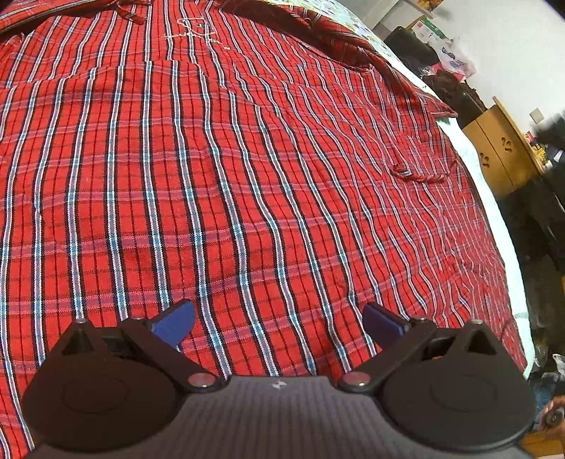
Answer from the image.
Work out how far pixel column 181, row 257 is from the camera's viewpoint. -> 138 mm.
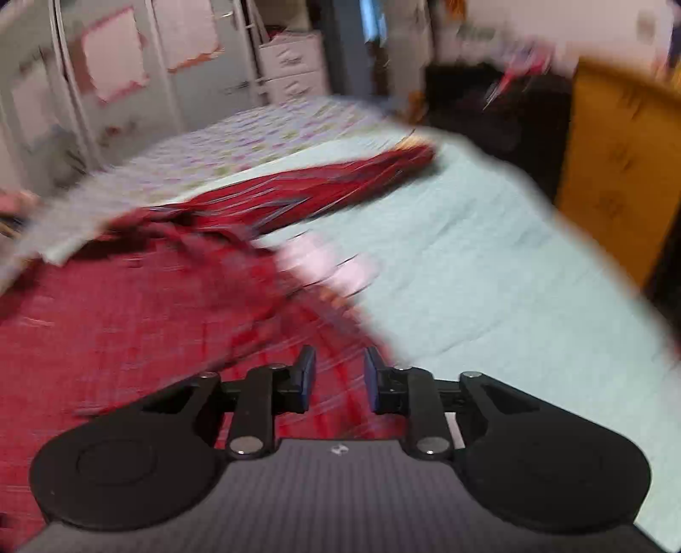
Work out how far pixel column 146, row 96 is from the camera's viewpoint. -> 1482 mm.
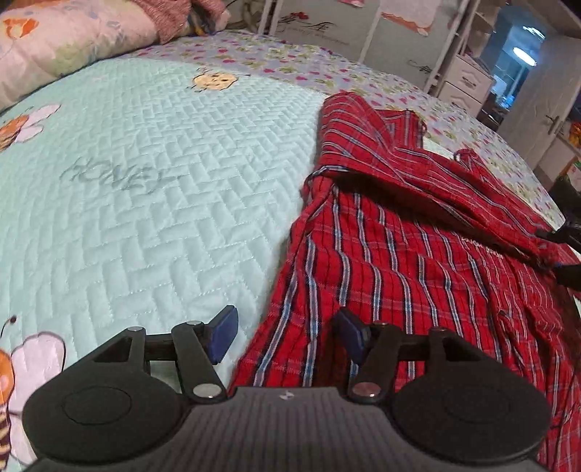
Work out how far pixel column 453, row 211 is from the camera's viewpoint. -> 235 mm.
